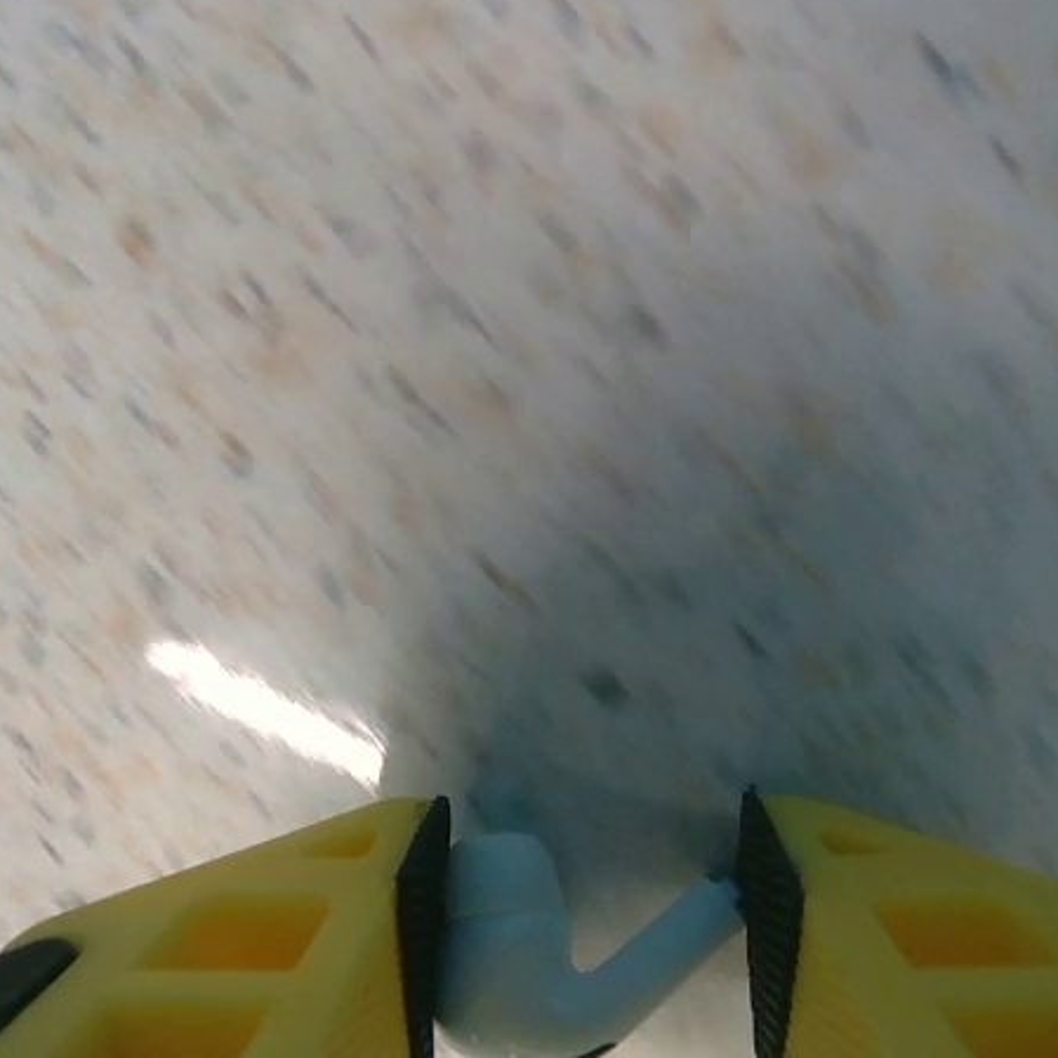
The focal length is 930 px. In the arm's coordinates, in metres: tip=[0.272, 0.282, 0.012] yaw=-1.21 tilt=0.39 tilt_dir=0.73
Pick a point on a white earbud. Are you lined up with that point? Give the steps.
White earbud: pixel (526, 960)
Where the gripper would land: (599, 829)
Gap right in the image ≈ -0.004 m
Gap up in the image ≈ -0.006 m
Image right, in the arm's axes = (cos(yaw), sin(yaw)) = (cos(-1.21), sin(-1.21)) = (0.353, -0.936)
Image up, in the arm's axes = (-sin(yaw), cos(yaw)) = (0.936, 0.353)
Move = gap right * image right + gap up * image up = -0.004 * (0.353, -0.936) + (-0.006) * (0.936, 0.353) = (-0.007, 0.002) m
Target = tip + move = (0.272, 0.282) + (-0.007, 0.002) = (0.265, 0.284) m
Distance to move = sqrt((-0.007)^2 + 0.002^2) = 0.007 m
Lined up (within 0.02 m)? 0.007 < 0.02, so yes
